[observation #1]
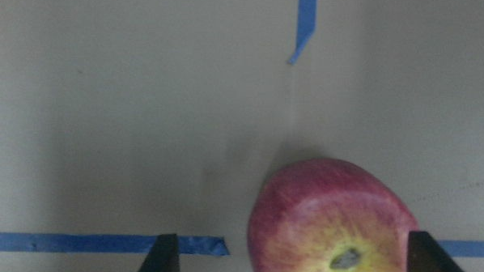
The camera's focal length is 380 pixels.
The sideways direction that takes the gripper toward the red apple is right.
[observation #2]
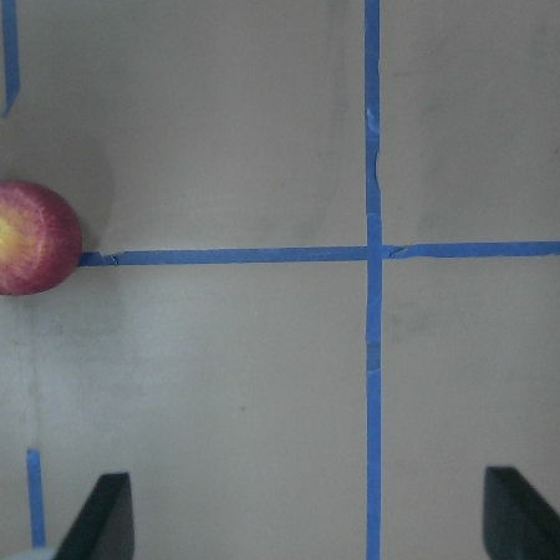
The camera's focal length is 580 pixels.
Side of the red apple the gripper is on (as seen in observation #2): right
